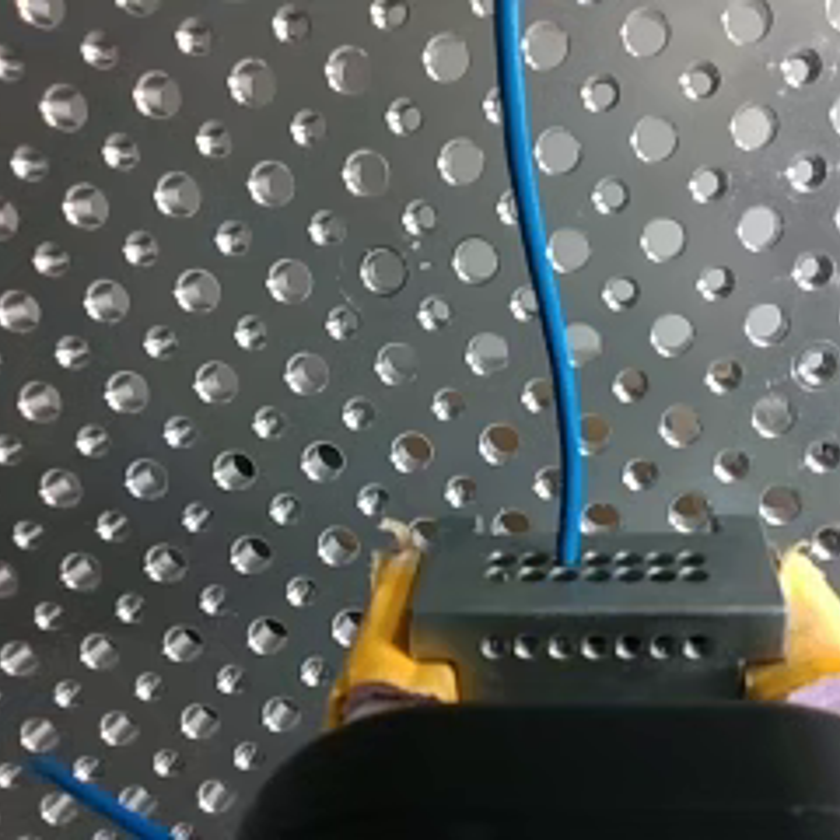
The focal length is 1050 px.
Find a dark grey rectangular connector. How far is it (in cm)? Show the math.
Pixel: (631, 628)
Edge pixels: (414, 614), (781, 609)
Size in the image = √((781 − 414)² + (614 − 609)²) = 367 px
Actual size ≈ 3.9 cm
Distance = focal length × actual size / size in the image = 1050 × 3.9 / 367 = 11.2 cm
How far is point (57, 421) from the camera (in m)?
0.234
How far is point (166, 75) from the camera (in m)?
0.215
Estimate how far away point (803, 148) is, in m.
0.214
